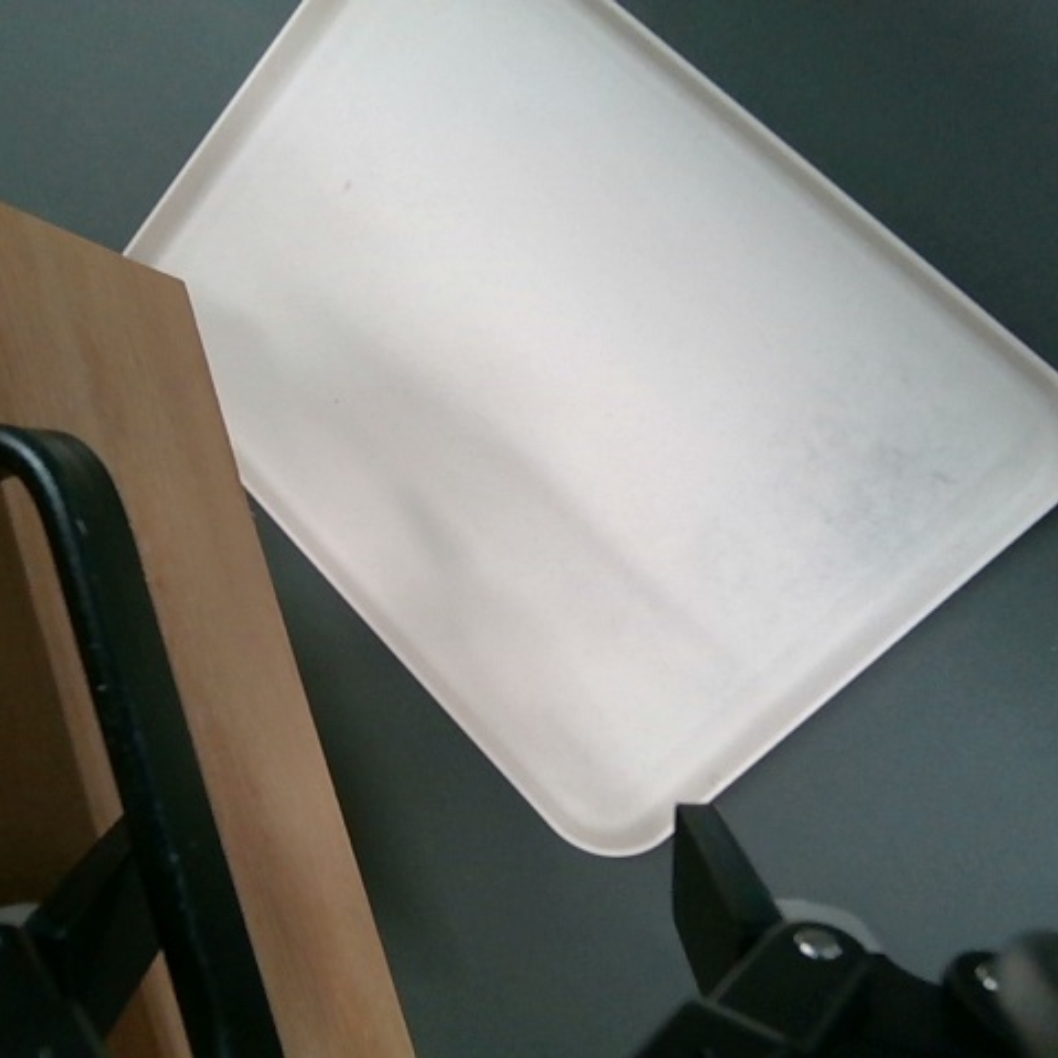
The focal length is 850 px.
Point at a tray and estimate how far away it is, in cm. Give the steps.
Position in the image: (635, 422)
Endpoints: (325, 574), (792, 151)
Size in pixels = √((792 - 325)² + (574 - 151)²) = 630 px
Physical size ≈ 27.4 cm
Distance = focal length · physical size / size in pixels = 850 · 27.4 / 630 = 37.0 cm
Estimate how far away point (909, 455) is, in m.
0.333
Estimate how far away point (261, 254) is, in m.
0.416
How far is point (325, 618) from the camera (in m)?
0.419
